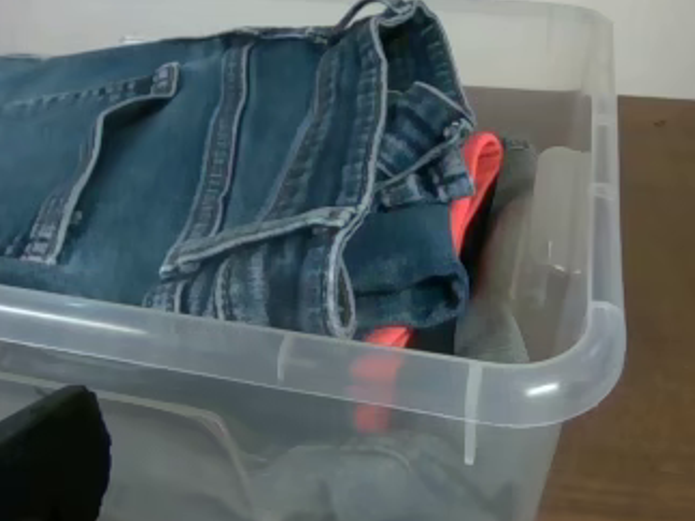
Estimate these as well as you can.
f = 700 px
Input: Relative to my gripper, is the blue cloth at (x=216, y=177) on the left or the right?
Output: Left.
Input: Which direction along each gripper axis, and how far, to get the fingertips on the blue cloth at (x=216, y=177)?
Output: Left: 0.087 m / down: 0.045 m / forward: 0.173 m.
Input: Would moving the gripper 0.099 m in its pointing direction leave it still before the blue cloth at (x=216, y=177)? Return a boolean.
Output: True
